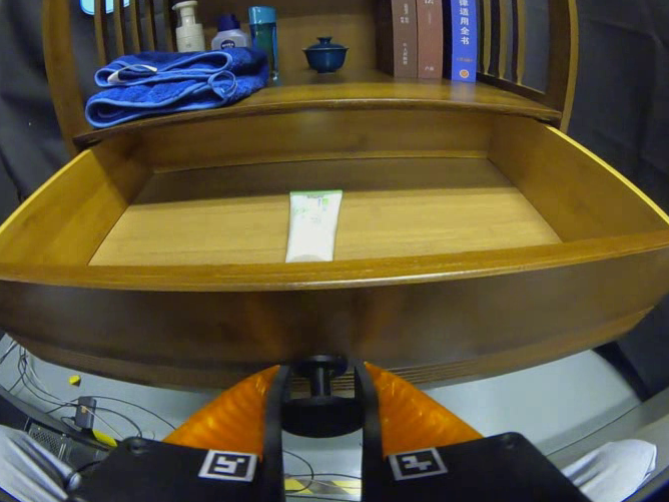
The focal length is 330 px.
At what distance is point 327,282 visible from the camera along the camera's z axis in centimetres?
10.8

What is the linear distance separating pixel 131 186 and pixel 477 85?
0.466 meters

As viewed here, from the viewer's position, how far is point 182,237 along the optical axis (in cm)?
29.5

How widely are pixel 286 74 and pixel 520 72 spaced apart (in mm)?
340

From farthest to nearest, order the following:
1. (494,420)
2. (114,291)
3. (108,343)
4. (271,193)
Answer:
(494,420) > (271,193) > (108,343) > (114,291)

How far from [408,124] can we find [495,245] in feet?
0.662

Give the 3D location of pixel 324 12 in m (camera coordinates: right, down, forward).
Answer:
(-0.012, -0.477, 0.427)

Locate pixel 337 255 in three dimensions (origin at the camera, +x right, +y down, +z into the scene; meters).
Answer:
(0.002, 0.004, 0.274)

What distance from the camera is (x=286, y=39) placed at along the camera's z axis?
464 millimetres

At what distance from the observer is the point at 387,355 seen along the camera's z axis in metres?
0.139

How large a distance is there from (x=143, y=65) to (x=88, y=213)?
0.187 meters

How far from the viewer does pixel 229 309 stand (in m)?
0.114

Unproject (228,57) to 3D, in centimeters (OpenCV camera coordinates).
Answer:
(-9.9, -20.9, 24.7)

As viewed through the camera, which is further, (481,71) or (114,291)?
(481,71)

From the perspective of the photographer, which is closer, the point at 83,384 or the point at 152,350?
the point at 152,350

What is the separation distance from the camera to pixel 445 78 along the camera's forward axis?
387 millimetres

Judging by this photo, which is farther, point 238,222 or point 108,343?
point 238,222

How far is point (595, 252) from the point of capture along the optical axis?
0.369 feet

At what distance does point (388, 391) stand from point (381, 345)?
25 mm

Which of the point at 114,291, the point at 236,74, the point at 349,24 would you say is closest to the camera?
the point at 114,291

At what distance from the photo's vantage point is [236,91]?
0.841ft

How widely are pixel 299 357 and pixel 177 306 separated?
0.058 metres

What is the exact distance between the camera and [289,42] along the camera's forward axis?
46.9cm
